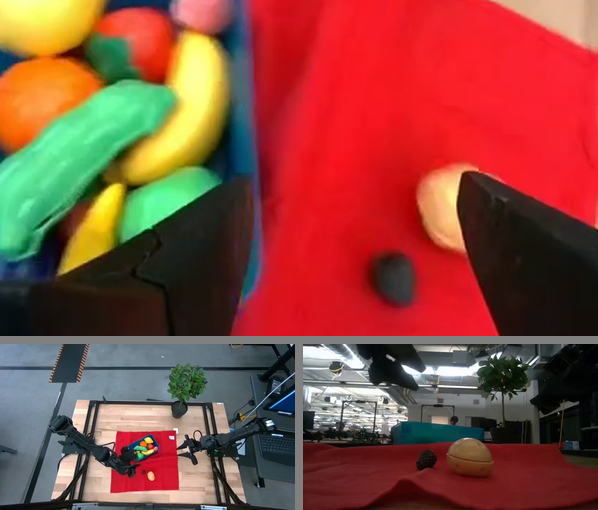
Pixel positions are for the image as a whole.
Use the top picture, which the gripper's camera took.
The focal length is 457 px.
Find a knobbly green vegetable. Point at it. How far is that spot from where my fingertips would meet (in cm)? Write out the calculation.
Where the fingertips would meet: pixel (345, 195), depth ≈ 11.0 cm
Knobbly green vegetable: pixel (73, 162), depth ≈ 18.0 cm
Ahead = object depth - fingertip depth = 18.0 - 11.0 = 7.0 cm
Right of the fingertips ≈ -10.2 cm
Down from the fingertips ≈ -0.1 cm
Total distance = sqrt(ahead^2 + right^2 + down^2) = sqrt(7.0^2 + (-10.2)^2 + (-0.1)^2) = 12.4 cm
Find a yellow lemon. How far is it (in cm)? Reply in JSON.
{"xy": [40, 6], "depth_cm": 20.5}
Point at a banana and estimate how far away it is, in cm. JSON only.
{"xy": [187, 111], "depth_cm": 21.8}
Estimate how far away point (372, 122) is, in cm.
27.8
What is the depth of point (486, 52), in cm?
32.6
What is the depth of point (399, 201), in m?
0.256
